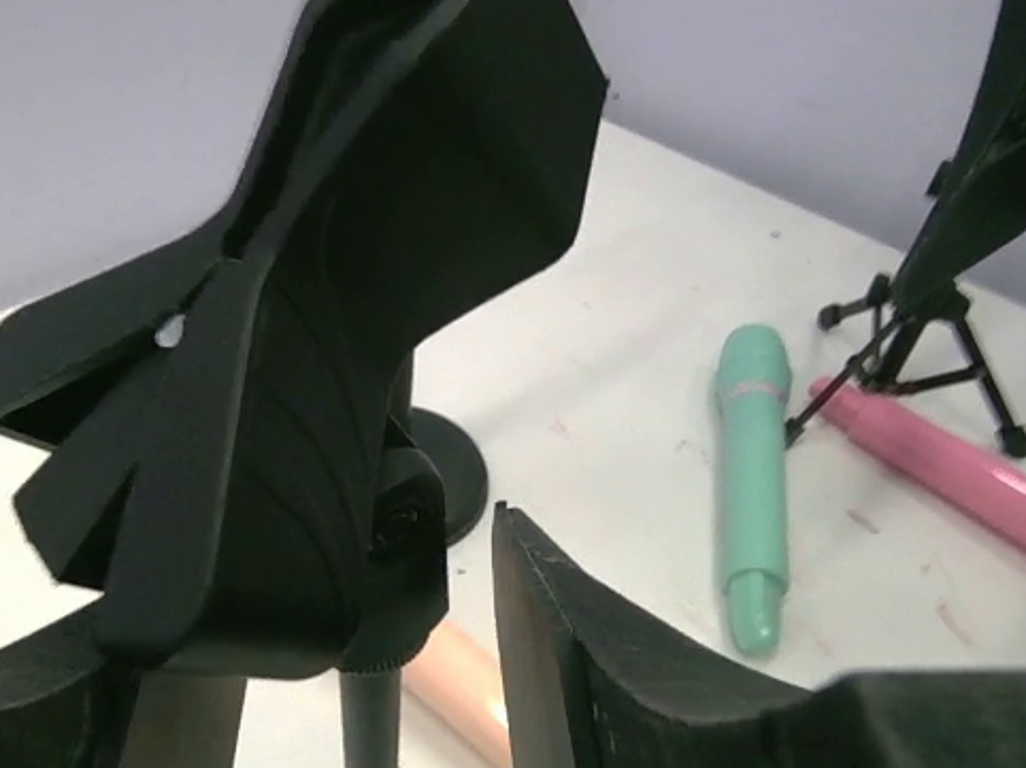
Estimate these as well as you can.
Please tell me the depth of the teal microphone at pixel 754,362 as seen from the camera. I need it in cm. ~51.9 cm
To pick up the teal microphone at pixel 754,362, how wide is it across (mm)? ~32 mm
